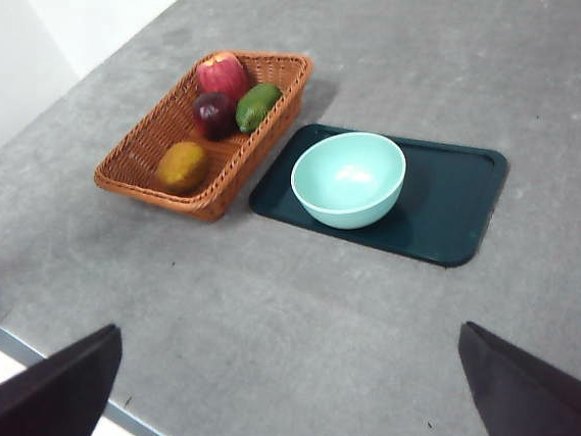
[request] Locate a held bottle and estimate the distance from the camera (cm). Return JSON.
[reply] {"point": null, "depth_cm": null}
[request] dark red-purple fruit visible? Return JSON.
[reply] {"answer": true}
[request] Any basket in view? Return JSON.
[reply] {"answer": true}
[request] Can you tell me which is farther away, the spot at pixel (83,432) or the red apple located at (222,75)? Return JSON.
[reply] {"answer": "red apple located at (222,75)"}
